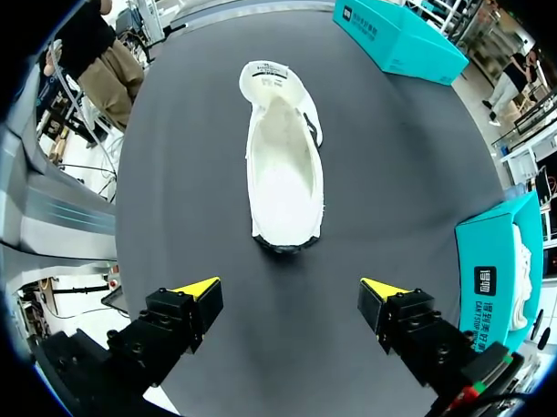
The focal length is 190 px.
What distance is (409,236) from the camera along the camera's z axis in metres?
0.254

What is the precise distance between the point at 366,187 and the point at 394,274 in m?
0.146

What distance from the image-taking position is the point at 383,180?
0.276 metres

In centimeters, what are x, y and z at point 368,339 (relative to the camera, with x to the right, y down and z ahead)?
(13.8, 20.6, 22.5)

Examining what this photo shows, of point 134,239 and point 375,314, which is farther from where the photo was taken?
point 134,239

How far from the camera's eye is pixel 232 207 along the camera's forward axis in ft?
0.917

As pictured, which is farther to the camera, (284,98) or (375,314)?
(284,98)

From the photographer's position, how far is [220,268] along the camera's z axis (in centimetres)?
26.2

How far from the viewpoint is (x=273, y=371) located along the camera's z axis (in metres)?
0.222

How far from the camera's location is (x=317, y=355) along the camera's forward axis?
0.225 meters

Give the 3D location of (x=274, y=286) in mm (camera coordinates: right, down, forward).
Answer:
(-6, 109, 253)

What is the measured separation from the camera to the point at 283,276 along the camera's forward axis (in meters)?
0.255

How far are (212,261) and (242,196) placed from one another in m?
0.108

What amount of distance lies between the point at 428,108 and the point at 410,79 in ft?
0.350

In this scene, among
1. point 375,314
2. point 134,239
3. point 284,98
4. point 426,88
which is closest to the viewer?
point 375,314

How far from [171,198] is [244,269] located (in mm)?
170

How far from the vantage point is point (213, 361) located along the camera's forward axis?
22.9cm

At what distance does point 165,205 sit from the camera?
287 mm

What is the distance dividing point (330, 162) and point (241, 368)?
1.200 feet

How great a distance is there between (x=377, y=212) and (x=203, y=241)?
0.269m

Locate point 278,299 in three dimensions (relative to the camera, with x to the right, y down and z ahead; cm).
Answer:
(-0.1, 12.8, 24.9)

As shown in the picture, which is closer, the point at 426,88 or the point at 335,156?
the point at 335,156

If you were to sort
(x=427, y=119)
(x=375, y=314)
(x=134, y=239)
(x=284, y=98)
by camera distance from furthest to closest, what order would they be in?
(x=427, y=119), (x=134, y=239), (x=284, y=98), (x=375, y=314)
